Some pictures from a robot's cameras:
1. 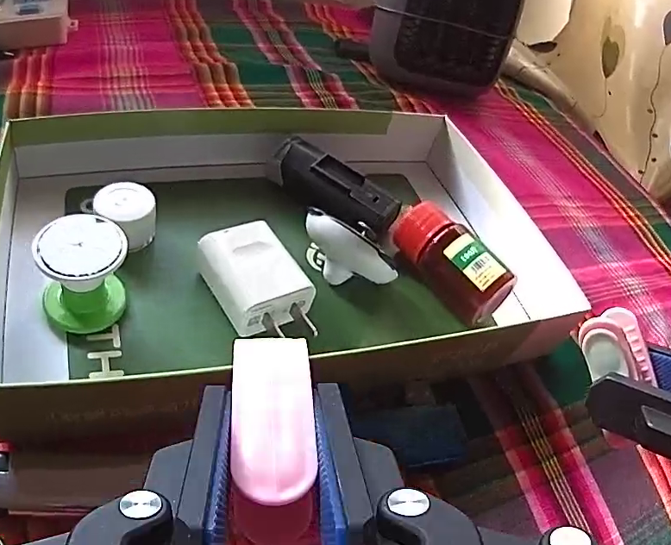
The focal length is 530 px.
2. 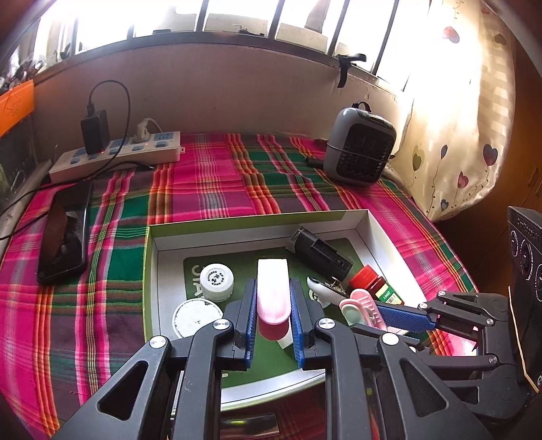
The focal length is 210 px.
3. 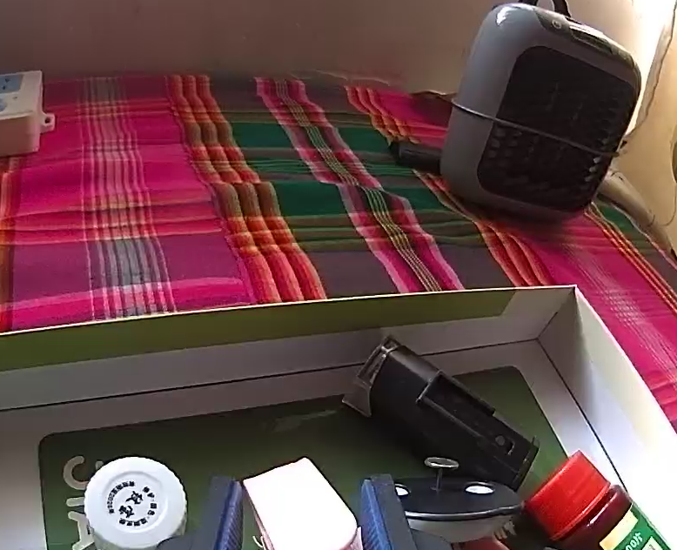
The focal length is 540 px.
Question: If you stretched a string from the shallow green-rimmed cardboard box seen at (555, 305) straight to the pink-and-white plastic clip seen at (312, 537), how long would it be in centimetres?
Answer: It's about 16.9 cm.

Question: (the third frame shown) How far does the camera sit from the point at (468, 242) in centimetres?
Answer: Approximately 29.7 cm.

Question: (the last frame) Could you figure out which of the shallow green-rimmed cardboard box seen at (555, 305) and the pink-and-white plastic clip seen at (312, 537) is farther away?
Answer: That would be the shallow green-rimmed cardboard box.

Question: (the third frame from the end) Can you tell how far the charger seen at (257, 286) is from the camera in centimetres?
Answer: It's roughly 19.6 cm from the lens.

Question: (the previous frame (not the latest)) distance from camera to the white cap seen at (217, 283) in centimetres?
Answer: Its depth is about 15.4 cm.

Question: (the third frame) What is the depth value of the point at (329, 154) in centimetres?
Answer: About 33.8 cm.

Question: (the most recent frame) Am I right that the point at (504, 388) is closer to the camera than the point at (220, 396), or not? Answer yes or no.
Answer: No.

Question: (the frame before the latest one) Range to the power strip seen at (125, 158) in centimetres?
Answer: It's roughly 25.2 cm from the lens.

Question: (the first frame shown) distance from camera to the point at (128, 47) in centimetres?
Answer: About 35.3 cm.

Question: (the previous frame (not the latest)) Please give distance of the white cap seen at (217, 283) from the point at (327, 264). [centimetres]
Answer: They're about 10.2 cm apart.

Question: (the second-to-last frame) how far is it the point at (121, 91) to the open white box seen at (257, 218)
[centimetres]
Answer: It's about 37.7 cm.

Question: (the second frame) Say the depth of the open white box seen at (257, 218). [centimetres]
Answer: About 19.3 cm from the camera.

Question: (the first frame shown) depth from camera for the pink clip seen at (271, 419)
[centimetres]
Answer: About 10.7 cm.

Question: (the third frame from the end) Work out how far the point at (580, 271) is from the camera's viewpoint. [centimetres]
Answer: That's 30.3 cm.

